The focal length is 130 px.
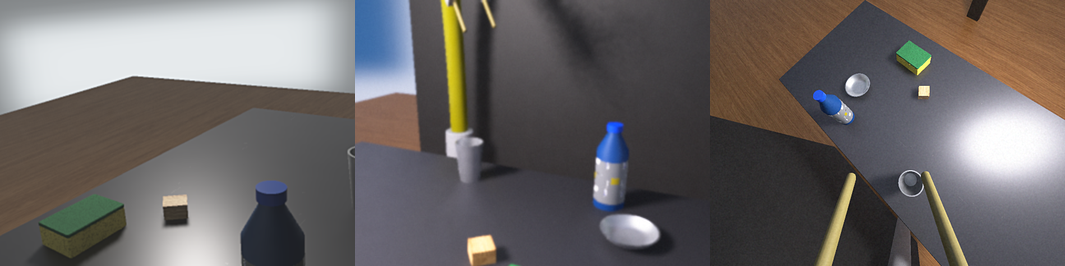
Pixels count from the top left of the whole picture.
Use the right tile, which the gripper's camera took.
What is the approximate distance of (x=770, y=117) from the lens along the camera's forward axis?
1.71 meters

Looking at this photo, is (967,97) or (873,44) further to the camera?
(873,44)

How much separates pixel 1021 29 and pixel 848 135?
2204 millimetres

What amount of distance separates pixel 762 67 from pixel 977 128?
274.2 centimetres

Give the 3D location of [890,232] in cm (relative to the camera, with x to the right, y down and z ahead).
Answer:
(2.5, 70.2, 94.4)

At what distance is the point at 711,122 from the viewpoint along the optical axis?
53.2cm

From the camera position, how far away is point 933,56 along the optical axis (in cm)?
53.4

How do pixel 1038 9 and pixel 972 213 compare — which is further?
pixel 1038 9

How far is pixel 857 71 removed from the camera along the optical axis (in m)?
0.57

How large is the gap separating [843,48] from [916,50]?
340 millimetres

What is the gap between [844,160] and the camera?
1.39 meters

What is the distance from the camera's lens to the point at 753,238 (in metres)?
0.35

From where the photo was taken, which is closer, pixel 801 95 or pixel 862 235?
pixel 801 95

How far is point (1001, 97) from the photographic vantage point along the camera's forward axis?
45.7 cm

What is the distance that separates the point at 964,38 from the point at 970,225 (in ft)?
6.23

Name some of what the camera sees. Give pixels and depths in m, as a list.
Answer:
- block (923, 93): 0.478 m
- bottle (834, 107): 0.399 m
- bowl (857, 85): 0.552 m
- cup (910, 183): 0.434 m
- sponge (913, 57): 0.500 m

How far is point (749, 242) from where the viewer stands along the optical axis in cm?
34.4

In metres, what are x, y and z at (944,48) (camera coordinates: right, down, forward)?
(0.227, -0.338, 0.535)
